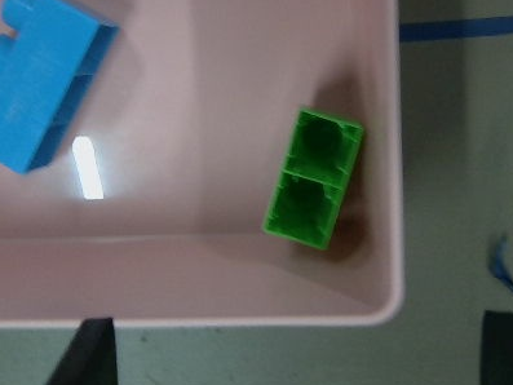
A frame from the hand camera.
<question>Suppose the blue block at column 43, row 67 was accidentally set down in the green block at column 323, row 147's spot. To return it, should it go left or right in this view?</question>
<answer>left</answer>
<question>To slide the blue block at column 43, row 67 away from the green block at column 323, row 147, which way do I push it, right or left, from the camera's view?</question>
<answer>left</answer>
